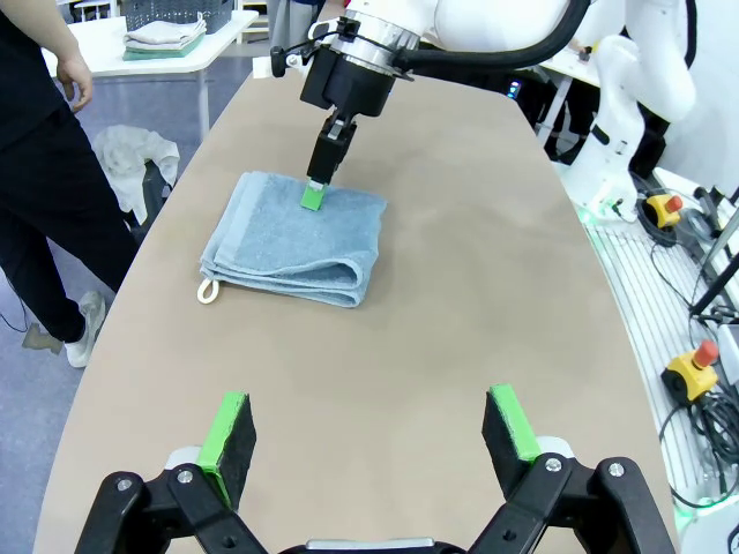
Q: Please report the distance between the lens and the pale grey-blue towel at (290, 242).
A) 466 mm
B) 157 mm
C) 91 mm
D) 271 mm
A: A
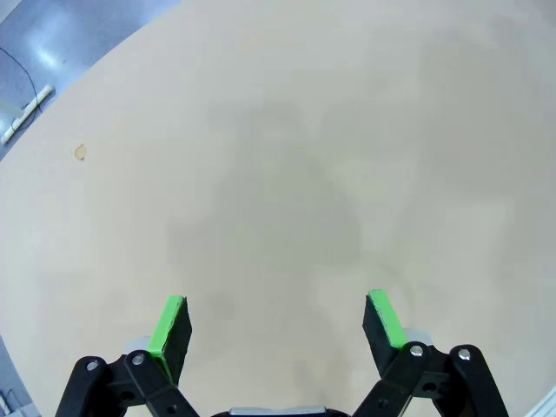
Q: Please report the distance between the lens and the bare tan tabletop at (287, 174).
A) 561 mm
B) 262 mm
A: B
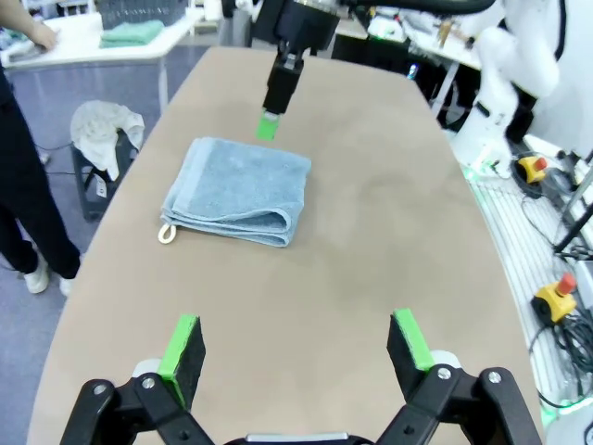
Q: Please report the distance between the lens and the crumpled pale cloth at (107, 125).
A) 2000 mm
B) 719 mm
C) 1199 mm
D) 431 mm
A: C
